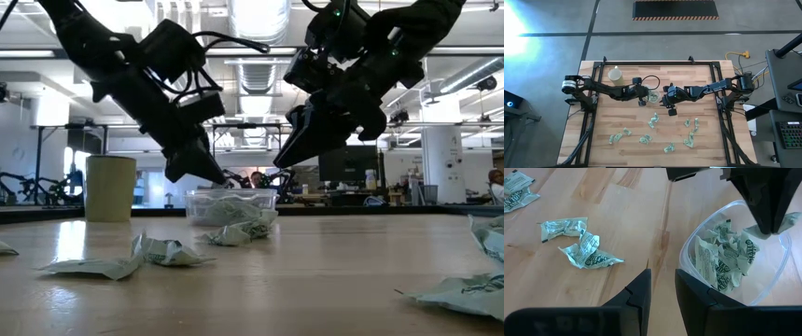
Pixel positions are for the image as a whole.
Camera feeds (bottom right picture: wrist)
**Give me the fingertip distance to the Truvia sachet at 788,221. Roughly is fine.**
Around 0.14 m, I'd say.

